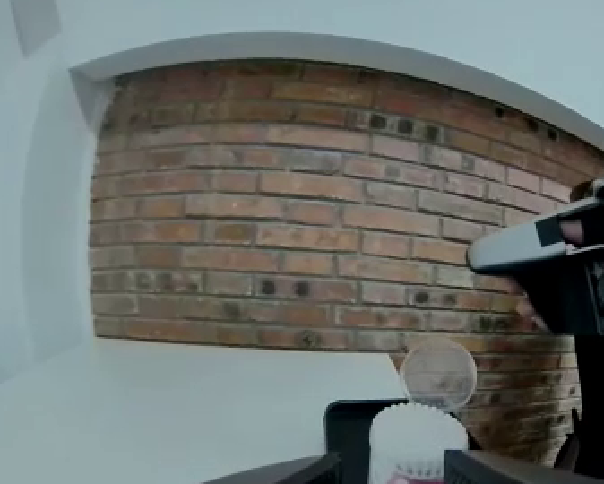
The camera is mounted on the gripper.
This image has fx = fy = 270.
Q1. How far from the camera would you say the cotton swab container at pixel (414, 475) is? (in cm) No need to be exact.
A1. ~9 centimeters

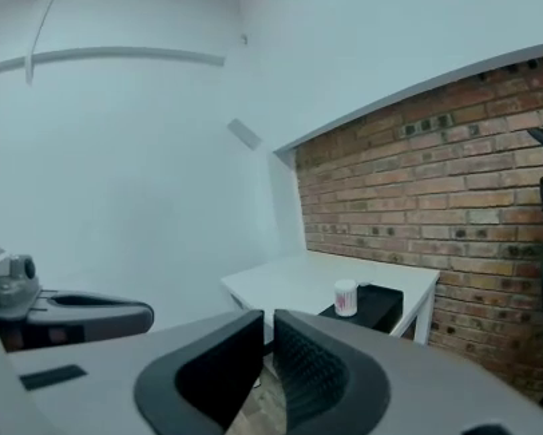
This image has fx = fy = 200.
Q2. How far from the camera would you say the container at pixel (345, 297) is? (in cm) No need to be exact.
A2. ~42 centimeters

